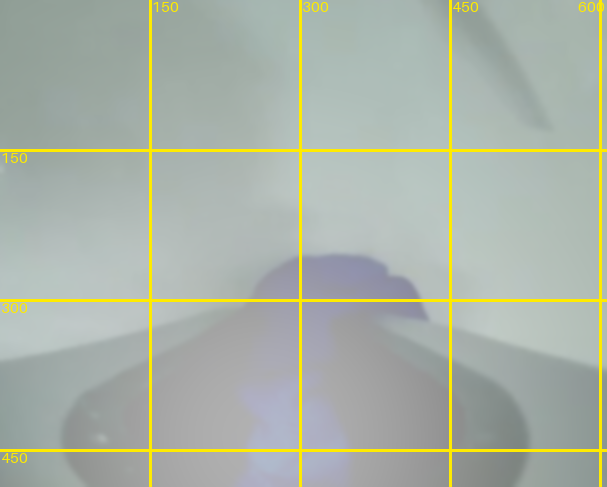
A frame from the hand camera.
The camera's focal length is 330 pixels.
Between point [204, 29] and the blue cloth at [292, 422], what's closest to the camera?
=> The nearer one is point [204, 29].
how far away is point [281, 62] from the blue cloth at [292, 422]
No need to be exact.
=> They're about 0.10 m apart.
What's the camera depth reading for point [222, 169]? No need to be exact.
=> Somewhere near 0.08 m.
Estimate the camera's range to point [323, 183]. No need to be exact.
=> That's 0.09 m.
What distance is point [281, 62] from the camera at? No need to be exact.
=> Around 0.07 m.
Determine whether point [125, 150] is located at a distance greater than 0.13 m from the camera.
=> No
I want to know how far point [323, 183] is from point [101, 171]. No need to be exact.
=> Best guess: 0.06 m.
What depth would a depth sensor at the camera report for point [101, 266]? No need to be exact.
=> 0.08 m, roughly.
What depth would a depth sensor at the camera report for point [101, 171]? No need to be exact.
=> About 0.07 m.
